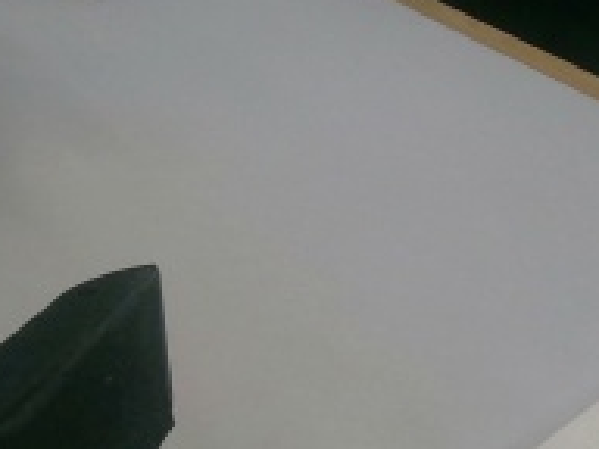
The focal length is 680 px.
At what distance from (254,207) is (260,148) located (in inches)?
2.50

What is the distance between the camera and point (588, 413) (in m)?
0.22

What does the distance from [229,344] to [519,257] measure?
15.9 cm

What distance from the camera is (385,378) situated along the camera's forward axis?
0.870 feet

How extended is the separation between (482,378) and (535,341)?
0.04m

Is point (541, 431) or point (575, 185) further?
point (575, 185)

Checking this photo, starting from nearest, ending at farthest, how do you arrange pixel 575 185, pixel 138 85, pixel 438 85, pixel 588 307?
pixel 588 307 < pixel 575 185 < pixel 138 85 < pixel 438 85

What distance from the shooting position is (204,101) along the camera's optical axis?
0.45 metres

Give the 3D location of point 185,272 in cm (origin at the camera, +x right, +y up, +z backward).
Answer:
(-5.0, -2.2, -30.9)

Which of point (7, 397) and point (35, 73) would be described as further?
point (35, 73)

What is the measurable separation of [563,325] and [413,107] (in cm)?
22.4

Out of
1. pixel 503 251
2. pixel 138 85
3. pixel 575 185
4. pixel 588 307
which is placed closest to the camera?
pixel 588 307

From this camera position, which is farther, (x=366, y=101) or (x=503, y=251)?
(x=366, y=101)

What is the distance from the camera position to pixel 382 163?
406 mm

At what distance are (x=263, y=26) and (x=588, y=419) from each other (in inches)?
17.60

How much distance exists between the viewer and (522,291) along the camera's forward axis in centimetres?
31.6

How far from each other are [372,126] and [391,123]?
15 millimetres

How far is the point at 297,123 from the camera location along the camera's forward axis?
439mm

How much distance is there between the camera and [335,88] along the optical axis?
491mm

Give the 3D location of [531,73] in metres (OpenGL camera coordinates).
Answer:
(0.195, 0.126, -0.554)

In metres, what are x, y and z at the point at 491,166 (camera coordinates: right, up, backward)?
(0.121, 0.036, -0.416)

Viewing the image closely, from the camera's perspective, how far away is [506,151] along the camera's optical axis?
0.43m

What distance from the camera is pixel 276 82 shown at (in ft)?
1.60
